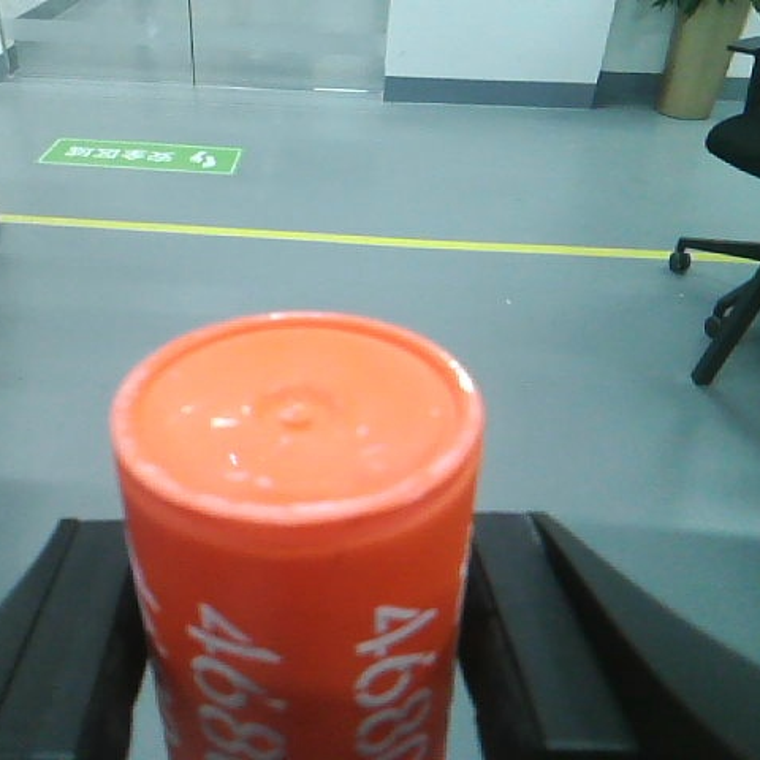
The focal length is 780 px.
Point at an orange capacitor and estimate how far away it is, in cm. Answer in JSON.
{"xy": [296, 524], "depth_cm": 7.4}
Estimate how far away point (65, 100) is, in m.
3.64
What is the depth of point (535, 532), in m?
0.10
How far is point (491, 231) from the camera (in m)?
2.57
